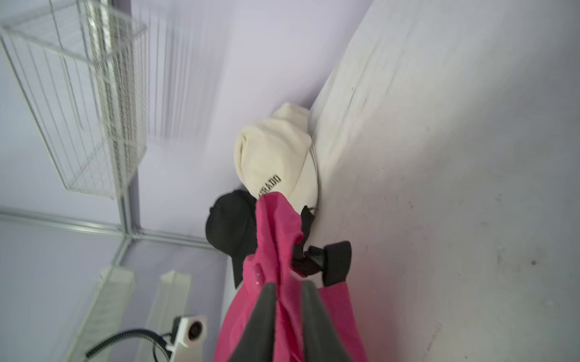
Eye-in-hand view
- So how far away from us is the point at (294, 182) in this picture? Report lengths in inches. Answer in JSON.
- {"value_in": 14.7}
- Given the point at (481, 226) and the point at (124, 79), return the one farther from the camera. Answer in JSON.
- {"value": "point at (124, 79)"}
- Compute the depth of the point at (211, 304) in camera coordinates. Report lengths in inches. Answer in JSON.
- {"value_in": 31.1}
- is the point at (497, 304) more distant from the lens than the point at (58, 17)
Answer in JSON.
- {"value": false}
- How much is the distance from the point at (211, 304) to the point at (497, 304)? Report lengths in inches. Answer in JSON.
- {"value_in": 34.6}
